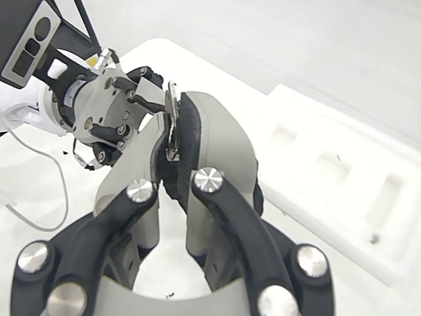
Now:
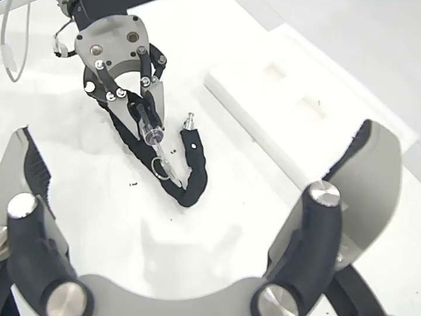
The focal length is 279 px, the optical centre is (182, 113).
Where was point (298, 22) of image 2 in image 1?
[285, 65]
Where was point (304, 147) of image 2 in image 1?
[338, 208]
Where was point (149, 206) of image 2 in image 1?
out of view
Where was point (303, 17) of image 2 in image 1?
[287, 59]
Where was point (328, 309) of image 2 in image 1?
out of view
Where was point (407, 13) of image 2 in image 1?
[383, 31]
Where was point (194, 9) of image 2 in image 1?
[189, 88]
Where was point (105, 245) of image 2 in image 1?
out of view
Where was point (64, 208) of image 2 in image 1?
out of view
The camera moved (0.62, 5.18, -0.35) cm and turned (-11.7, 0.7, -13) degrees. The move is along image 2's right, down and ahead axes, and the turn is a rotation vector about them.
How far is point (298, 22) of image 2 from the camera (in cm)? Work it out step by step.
In image 1: (285, 65)
Lens distortion: small
Corrected for the turn = (285, 65) rotated by (11.7, -0.7, 13) degrees = (301, 30)
Shift in y = 30 − 22 = 8 px, too small to triangulate
Depth ≈ 151.8 cm
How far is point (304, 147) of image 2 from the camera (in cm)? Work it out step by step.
In image 1: (338, 208)
Lens distortion: too large to triangulate
Depth ≈ 43.5 cm
